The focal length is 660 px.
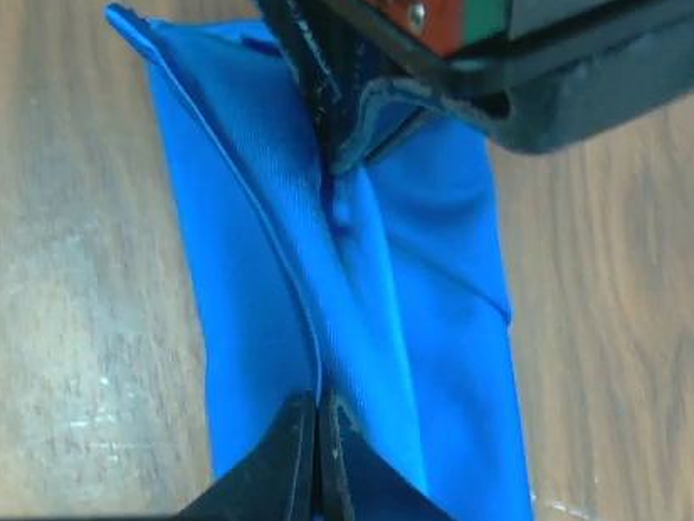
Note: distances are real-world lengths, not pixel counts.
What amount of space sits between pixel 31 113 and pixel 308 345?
95mm

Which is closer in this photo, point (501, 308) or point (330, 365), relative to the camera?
point (330, 365)

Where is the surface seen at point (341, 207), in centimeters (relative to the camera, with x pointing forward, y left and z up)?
(17.5, 0.1, 1.4)

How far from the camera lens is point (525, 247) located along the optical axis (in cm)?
19.3

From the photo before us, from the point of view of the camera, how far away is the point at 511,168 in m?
0.192

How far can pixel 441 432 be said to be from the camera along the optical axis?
183 mm

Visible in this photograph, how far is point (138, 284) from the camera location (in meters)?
0.179

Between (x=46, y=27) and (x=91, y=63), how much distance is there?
1.4 centimetres

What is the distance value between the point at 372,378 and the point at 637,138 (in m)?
0.105

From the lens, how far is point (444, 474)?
183mm

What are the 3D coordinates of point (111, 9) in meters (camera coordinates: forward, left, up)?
(0.173, 0.060, 0.064)

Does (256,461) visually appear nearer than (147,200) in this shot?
Yes

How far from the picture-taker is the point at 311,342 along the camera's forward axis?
6.54 inches

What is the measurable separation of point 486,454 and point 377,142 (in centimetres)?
9.4

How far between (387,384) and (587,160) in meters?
0.087

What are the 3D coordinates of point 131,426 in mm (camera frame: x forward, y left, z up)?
(179, 60, -46)

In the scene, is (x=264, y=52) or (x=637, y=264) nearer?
(x=264, y=52)

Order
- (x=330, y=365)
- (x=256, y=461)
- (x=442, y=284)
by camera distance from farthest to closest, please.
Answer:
1. (x=442, y=284)
2. (x=330, y=365)
3. (x=256, y=461)

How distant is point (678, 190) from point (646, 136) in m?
0.019

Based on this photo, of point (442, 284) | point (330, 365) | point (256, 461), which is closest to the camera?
point (256, 461)

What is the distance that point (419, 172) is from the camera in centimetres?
18.1

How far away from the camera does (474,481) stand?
18.5 cm

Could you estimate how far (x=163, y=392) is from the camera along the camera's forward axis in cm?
18.0
